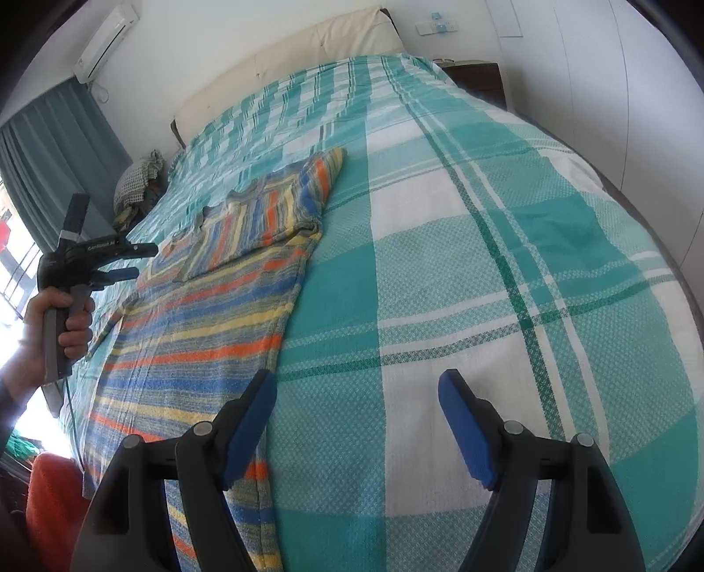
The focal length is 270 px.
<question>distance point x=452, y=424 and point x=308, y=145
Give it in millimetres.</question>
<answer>499 mm</answer>
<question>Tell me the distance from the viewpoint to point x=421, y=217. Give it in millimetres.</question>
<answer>192 mm</answer>
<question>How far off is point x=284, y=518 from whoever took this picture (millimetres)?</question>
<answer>105 mm</answer>
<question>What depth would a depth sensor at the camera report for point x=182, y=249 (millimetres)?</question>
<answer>397 mm</answer>
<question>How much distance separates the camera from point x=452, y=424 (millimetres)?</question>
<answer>90 mm</answer>
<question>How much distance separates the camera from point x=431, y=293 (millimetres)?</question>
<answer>153 mm</answer>
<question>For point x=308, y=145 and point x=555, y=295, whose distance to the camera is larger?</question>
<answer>point x=308, y=145</answer>
